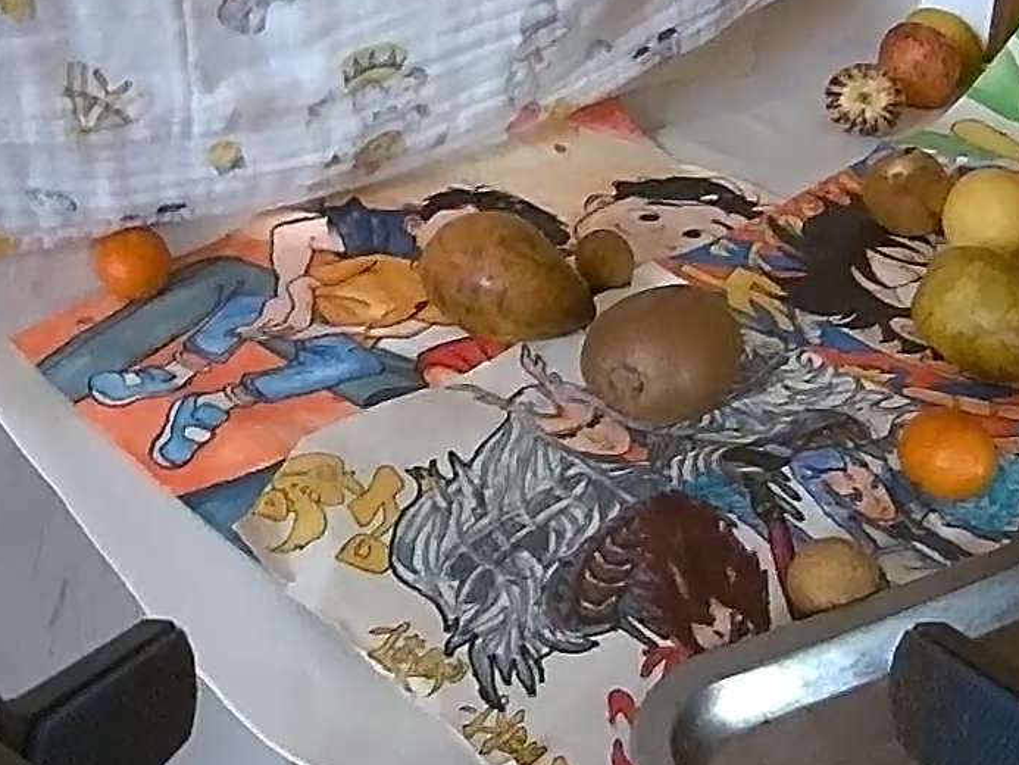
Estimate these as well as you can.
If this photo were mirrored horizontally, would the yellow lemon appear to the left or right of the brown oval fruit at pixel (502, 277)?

left

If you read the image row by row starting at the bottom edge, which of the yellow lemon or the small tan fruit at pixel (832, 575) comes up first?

the small tan fruit

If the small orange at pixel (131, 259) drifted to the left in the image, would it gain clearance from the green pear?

yes

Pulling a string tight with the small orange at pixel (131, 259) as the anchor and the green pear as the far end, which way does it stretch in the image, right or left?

right

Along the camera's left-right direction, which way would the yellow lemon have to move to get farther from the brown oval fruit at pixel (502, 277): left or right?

right

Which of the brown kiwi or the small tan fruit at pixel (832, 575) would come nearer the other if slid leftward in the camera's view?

the small tan fruit

